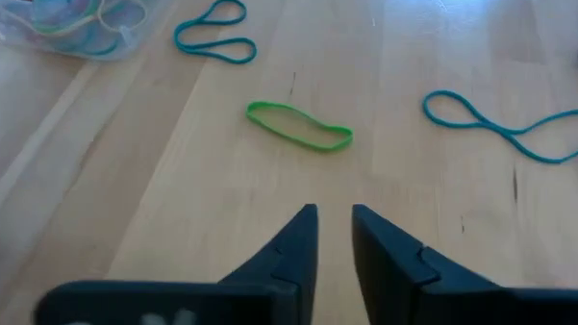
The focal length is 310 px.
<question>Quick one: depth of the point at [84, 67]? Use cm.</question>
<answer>24.8 cm</answer>
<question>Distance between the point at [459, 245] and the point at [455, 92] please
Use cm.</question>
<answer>12.3 cm</answer>
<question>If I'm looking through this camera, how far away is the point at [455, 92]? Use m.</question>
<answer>0.240 m</answer>
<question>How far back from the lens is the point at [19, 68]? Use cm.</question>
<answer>24.6 cm</answer>
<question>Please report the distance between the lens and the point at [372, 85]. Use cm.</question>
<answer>24.4 cm</answer>
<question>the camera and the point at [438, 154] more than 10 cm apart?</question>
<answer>Yes</answer>
